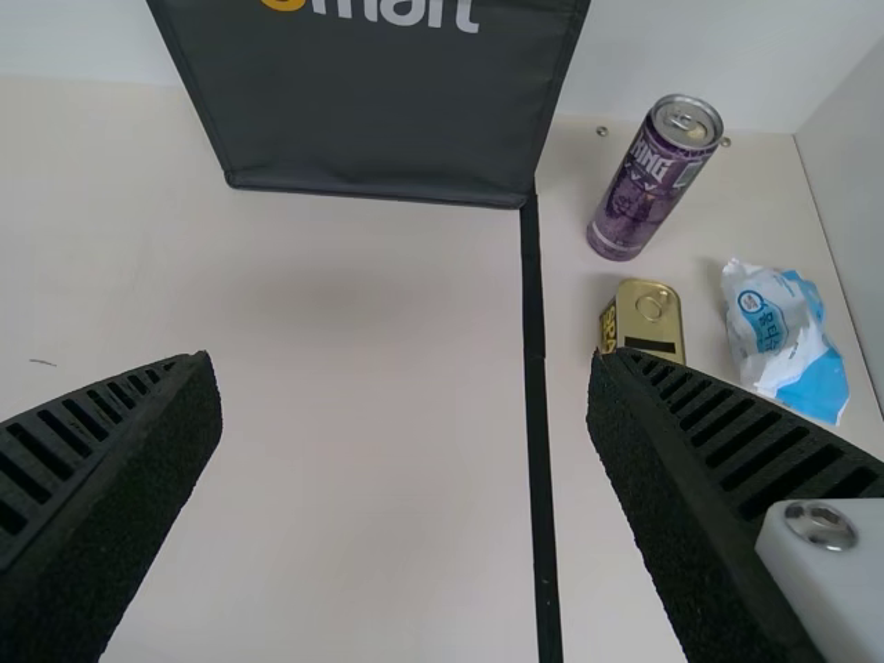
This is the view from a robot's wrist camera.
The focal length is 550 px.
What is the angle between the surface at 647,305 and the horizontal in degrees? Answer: about 3 degrees
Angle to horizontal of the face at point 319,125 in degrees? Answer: about 90 degrees
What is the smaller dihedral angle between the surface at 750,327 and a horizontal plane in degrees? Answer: about 77 degrees
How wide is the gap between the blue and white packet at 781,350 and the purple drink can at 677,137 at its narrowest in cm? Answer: about 7.1 centimetres
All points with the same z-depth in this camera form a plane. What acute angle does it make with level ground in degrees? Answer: about 25 degrees
